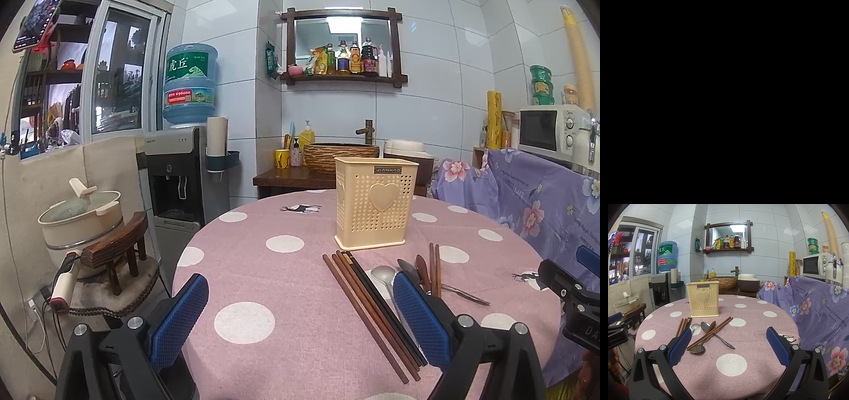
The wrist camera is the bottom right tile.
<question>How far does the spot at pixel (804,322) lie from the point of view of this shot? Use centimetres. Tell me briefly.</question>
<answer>The z-distance from the camera to the spot at pixel (804,322) is 57.1 centimetres.</answer>
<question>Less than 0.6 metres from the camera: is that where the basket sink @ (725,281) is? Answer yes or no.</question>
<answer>No.</answer>
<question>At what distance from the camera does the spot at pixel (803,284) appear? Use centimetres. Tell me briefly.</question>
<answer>Looking through the camera, the spot at pixel (803,284) is about 70.0 centimetres away.</answer>
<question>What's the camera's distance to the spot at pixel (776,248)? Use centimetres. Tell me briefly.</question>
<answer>The depth of the spot at pixel (776,248) is 110.9 centimetres.</answer>
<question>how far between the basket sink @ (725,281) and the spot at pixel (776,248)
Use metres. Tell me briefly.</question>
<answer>The 3D distance between the basket sink @ (725,281) and the spot at pixel (776,248) comes to 0.974 metres.</answer>
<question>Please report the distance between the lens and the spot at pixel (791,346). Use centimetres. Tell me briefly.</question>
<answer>The depth of the spot at pixel (791,346) is 6.1 centimetres.</answer>
